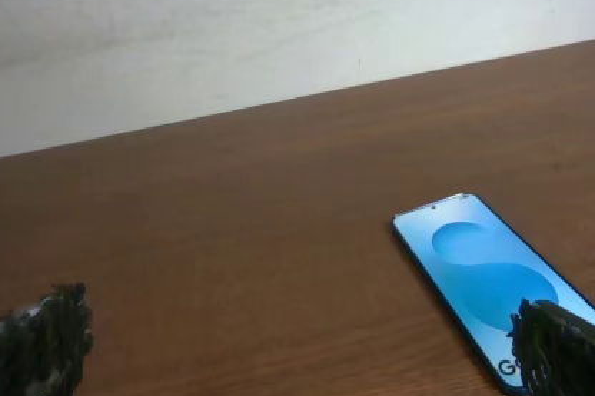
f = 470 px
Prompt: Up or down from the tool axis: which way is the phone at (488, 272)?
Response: down

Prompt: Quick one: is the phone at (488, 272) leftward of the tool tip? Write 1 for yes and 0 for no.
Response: 0

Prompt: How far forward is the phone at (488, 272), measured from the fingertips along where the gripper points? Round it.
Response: 7 in

